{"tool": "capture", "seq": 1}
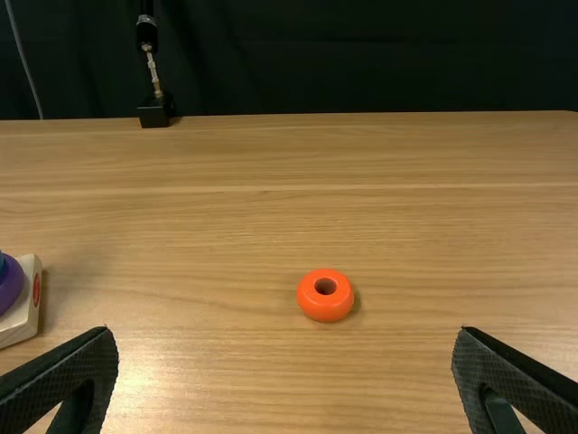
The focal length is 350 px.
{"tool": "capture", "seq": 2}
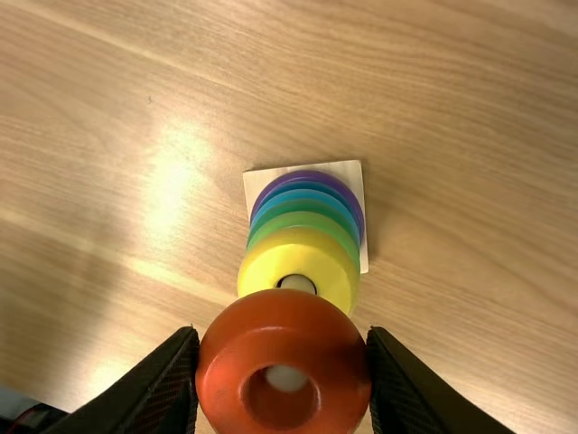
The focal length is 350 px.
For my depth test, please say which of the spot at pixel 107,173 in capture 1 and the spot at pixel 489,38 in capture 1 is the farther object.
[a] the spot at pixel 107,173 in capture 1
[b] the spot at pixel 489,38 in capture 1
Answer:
b
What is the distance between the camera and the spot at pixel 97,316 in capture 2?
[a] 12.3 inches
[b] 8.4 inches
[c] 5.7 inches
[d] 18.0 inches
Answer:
a
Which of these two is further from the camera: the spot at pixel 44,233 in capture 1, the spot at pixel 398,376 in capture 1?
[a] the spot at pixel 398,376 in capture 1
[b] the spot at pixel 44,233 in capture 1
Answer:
b
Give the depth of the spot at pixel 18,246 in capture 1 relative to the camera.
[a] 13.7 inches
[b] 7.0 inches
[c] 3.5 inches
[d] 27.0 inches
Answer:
a
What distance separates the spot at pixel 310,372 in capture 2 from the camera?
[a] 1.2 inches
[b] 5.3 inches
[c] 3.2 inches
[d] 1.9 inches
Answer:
c
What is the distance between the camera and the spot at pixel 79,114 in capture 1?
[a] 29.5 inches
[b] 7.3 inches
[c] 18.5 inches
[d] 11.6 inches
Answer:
a
